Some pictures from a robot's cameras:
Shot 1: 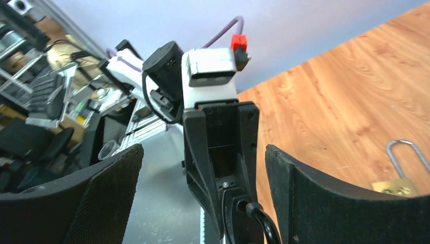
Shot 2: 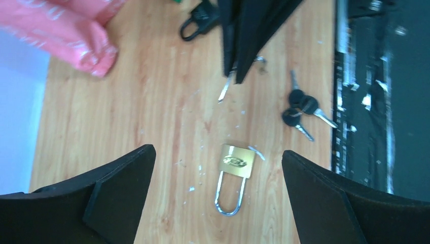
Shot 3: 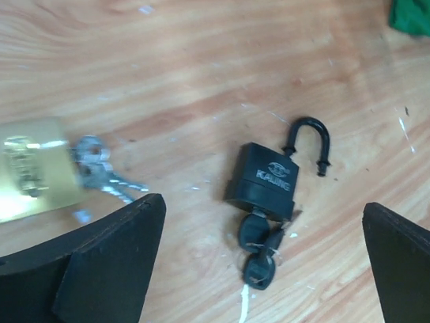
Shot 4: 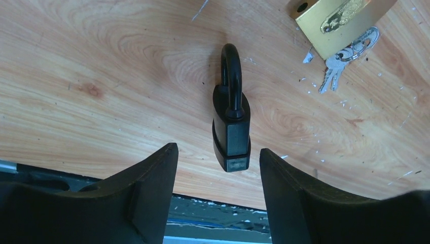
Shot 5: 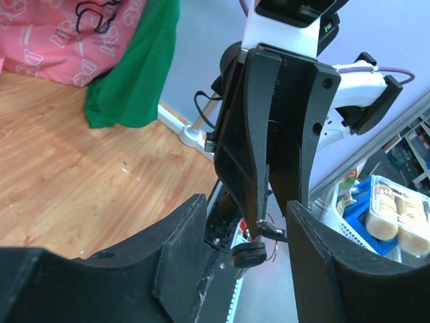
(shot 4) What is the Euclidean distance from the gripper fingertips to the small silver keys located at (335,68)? 124 mm.
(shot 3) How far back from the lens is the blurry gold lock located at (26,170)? 197 mm.
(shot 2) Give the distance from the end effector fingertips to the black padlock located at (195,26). 360 mm.
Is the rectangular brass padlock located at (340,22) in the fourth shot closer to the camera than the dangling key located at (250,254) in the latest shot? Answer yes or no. Yes.
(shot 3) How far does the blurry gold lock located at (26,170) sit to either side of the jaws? 139 mm left.
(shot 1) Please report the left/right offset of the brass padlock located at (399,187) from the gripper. 318 mm right.
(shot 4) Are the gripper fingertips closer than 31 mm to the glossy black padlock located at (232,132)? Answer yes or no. Yes.
